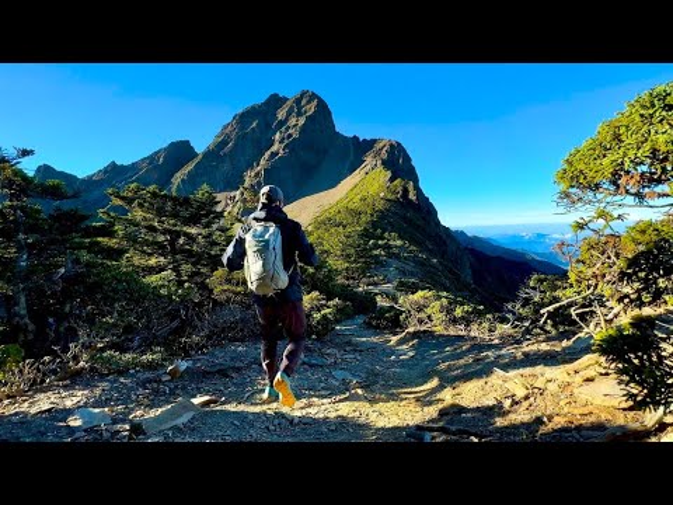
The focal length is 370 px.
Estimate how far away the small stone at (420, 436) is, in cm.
377.4
